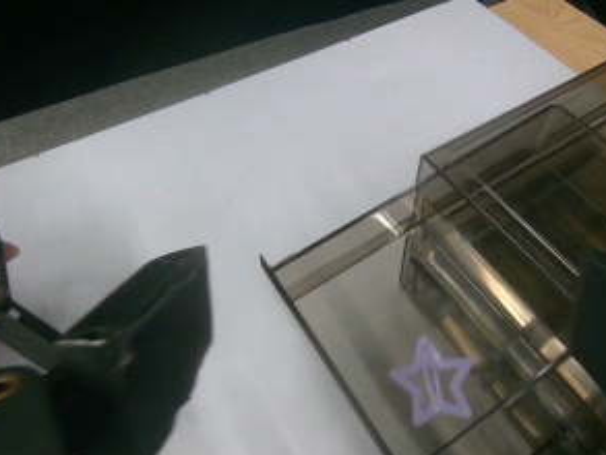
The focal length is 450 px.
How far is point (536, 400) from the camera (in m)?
0.18
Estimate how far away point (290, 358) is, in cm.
22.8
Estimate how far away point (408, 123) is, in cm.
31.3
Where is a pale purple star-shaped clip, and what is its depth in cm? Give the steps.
Position in the image: (433, 379)
Edge pixels: (425, 335), (438, 415)
Size in the image = sqrt((438 - 425)**2 + (415 - 335)**2) = 81 px
Actual size ~ 3.9 cm
Distance = focal length * actual size / size in the image = 450 * 3.9 / 81 = 21.7 cm
